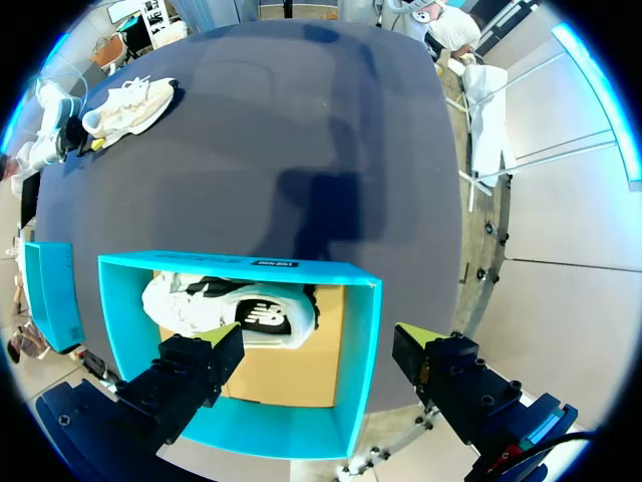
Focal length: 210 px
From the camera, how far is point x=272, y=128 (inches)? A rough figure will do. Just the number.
13

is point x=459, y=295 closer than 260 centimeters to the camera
yes

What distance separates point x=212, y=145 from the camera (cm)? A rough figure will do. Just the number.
32

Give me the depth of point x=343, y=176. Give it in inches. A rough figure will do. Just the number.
13

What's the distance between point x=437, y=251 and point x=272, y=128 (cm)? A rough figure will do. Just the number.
37

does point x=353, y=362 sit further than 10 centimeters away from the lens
yes

